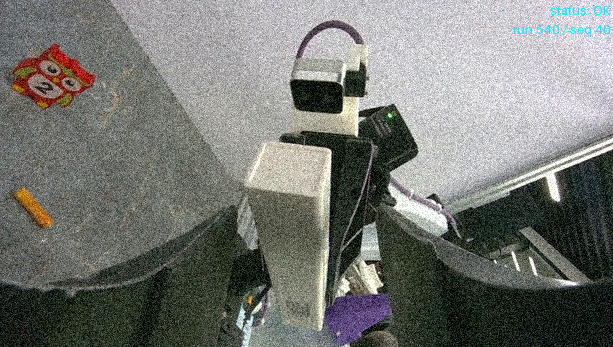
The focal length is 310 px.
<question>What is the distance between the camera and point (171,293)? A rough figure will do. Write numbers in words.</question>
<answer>Seventy-six millimetres</answer>
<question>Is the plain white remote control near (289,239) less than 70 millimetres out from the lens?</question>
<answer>Nope</answer>
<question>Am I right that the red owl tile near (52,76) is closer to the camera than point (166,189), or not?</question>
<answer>Yep</answer>
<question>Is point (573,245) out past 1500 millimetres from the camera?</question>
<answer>Yep</answer>
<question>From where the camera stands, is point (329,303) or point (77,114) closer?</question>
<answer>Point (329,303)</answer>
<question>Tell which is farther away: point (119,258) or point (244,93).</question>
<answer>Point (244,93)</answer>
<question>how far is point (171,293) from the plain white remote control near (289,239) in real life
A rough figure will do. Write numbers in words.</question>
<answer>Sixty-two millimetres</answer>
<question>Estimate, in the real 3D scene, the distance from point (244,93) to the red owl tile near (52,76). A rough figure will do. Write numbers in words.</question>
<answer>Four hundred thirteen millimetres</answer>
